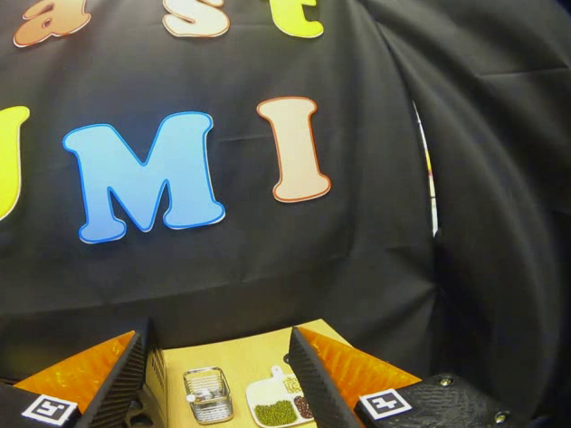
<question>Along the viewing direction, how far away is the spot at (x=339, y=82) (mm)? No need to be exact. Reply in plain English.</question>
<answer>In this image, the depth of the spot at (x=339, y=82) is roughly 754 millimeters.</answer>
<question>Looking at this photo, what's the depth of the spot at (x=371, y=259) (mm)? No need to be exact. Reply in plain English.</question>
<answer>The depth of the spot at (x=371, y=259) is 808 millimeters.</answer>
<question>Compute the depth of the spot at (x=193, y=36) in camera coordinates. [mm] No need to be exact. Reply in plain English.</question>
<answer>The scene depth at the spot at (x=193, y=36) is 585 millimeters.</answer>
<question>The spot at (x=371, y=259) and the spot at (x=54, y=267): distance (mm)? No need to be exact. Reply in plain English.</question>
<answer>From the spot at (x=371, y=259) to the spot at (x=54, y=267) it is 834 millimeters.</answer>
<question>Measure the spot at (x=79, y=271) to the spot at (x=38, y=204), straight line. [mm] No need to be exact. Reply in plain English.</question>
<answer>A straight line from the spot at (x=79, y=271) to the spot at (x=38, y=204) would be 207 millimeters long.</answer>
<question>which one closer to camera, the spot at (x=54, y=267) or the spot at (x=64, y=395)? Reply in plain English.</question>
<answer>From the camera's viewpoint, the closer of the spot at (x=54, y=267) and the spot at (x=64, y=395) is the spot at (x=64, y=395).</answer>
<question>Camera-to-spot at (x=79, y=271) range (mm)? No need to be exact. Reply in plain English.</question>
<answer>The spot at (x=79, y=271) sits 530 millimeters from the camera.</answer>
